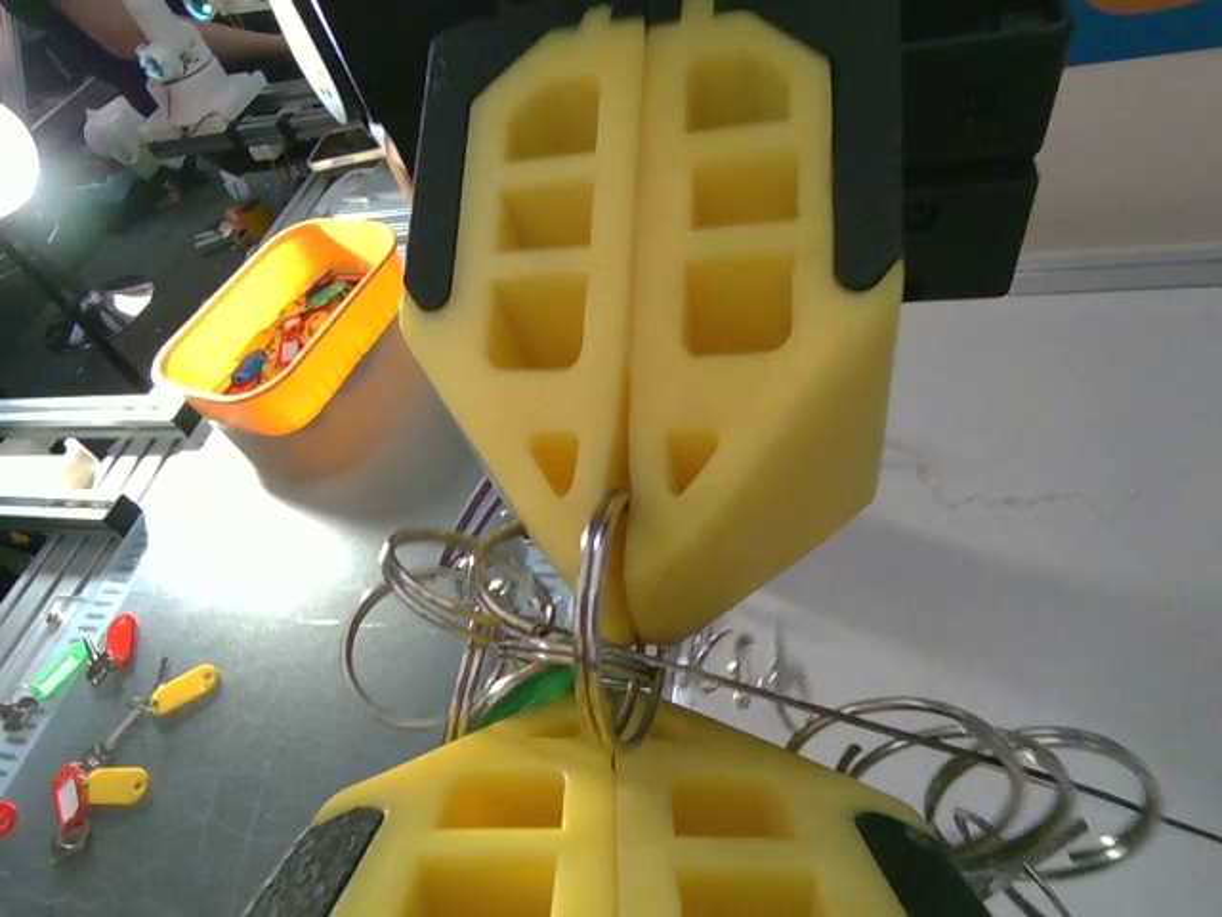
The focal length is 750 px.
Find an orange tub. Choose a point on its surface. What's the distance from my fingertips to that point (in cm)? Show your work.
Where the fingertips would meet: at (618, 726), depth ≈ 9.4 cm
Orange tub: at (201, 354), depth ≈ 70.5 cm
Forward = object depth − fingertip depth = 70.5 − 9.4 = 61.1 cm
Right of the fingertips ≈ -38.5 cm
Down from the fingertips ≈ -13.2 cm
Total distance = √(forward² + right² + down²) = √(61.1² + (-38.5)² + (-13.2)²) = 73.4 cm
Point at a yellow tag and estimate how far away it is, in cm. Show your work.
Pixel: (184, 688)
Edges: (150, 706), (218, 672)
Apparent size = √((218 − 150)² + (706 − 672)²) = 76 px
Actual size ≈ 5.0 cm
Depth = focal length × actual size ÷ apparent size = 750 × 5.0 ÷ 76 = 49.3 cm
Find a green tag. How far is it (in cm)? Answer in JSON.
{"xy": [548, 686], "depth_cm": 8.5}
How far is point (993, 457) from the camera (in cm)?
50.6
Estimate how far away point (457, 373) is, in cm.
7.5
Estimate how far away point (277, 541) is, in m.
0.595
